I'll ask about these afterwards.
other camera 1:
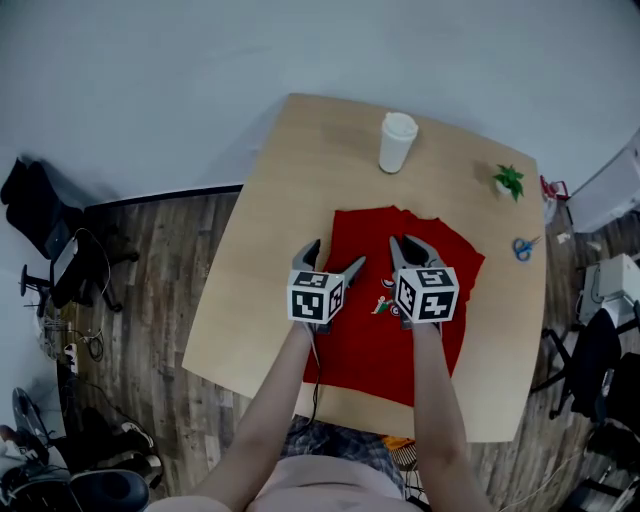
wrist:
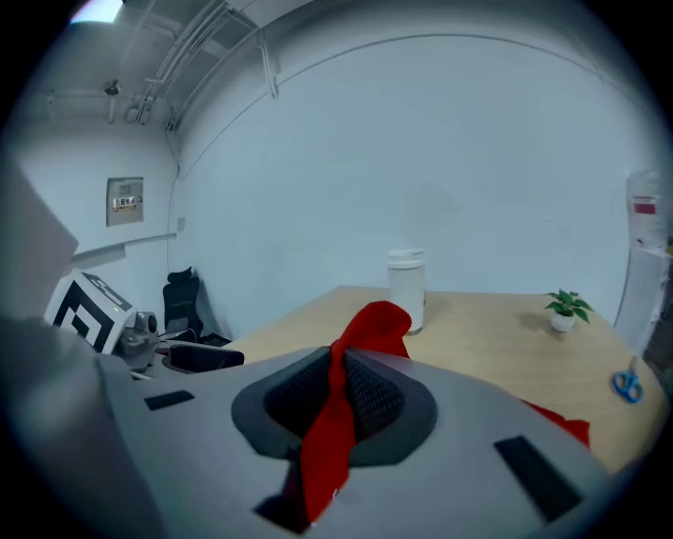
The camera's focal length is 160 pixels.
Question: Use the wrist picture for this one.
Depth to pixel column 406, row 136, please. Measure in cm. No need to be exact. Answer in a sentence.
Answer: Measured from the camera, pixel column 406, row 136 is 53 centimeters away.

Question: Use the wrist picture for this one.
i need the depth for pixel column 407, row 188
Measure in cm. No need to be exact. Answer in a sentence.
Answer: The camera sees pixel column 407, row 188 at a depth of 59 centimeters.

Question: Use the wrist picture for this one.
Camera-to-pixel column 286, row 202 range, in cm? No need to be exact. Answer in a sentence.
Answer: The camera is separated from pixel column 286, row 202 by 83 centimeters.

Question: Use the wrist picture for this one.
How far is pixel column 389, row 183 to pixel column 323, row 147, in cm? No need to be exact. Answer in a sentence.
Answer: Going straight from pixel column 389, row 183 to pixel column 323, row 147 covers 38 centimeters.

